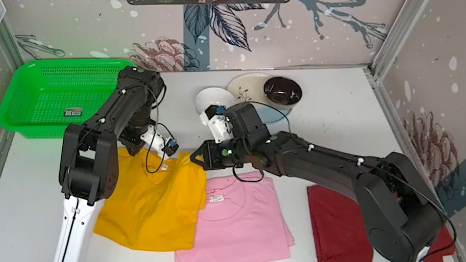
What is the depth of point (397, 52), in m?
1.177
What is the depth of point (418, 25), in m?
1.081
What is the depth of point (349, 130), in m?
1.087
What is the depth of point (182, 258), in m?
0.835
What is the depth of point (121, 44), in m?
1.206
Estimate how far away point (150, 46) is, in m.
1.216
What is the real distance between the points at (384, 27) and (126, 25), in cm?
82.1
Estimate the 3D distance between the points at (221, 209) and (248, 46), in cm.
56.9
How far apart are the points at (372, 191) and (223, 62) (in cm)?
81.6
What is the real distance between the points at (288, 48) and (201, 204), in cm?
63.1
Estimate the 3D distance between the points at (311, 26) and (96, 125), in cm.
82.3
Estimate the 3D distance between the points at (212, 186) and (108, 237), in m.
0.288
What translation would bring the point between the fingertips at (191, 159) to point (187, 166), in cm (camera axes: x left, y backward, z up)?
1.1, 0.6, -1.6
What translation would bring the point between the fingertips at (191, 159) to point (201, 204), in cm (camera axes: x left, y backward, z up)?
-2.3, 1.6, -10.6
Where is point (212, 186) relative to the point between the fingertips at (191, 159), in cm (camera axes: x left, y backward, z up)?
-5.6, -6.0, -7.9
